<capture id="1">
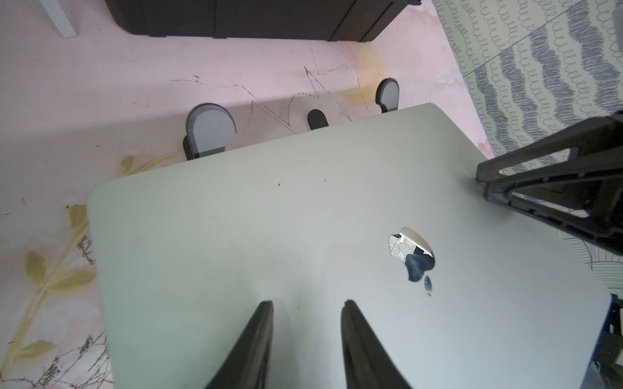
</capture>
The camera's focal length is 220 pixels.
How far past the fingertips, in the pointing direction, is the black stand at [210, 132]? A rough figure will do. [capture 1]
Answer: Something like 76 millimeters.
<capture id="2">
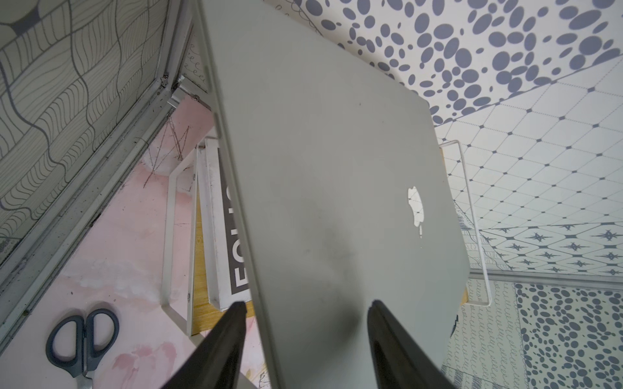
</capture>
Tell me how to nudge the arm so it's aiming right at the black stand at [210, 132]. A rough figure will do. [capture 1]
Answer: Shift it 61 millimeters to the left and 56 millimeters up.
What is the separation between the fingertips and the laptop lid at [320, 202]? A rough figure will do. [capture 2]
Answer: Around 46 millimeters, I'd say.
